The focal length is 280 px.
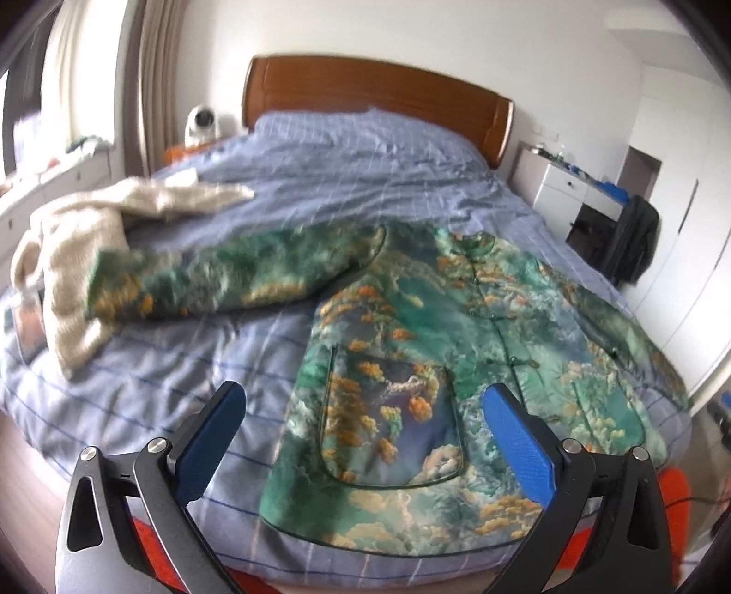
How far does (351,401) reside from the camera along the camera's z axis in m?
0.246

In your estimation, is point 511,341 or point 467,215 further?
point 467,215

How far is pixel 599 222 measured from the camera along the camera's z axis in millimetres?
1654

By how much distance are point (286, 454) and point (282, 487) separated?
29mm

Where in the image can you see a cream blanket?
(74, 255)

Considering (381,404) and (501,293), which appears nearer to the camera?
(381,404)

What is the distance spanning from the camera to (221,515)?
0.169 meters

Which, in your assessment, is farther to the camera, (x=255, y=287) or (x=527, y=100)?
(x=527, y=100)

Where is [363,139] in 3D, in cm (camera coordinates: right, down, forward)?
(-0.8, -81.2, 131.9)

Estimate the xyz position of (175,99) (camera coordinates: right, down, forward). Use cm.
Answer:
(-141.0, -148.9, 138.5)

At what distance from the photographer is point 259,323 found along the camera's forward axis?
32.8 centimetres

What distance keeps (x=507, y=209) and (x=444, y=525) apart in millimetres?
1124

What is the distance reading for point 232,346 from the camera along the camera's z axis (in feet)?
0.977

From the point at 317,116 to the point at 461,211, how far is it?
1.086m

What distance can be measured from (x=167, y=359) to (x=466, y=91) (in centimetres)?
205.8

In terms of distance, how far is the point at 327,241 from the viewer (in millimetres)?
438

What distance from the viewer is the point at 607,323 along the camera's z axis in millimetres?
451

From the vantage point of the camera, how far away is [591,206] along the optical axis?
5.116 ft
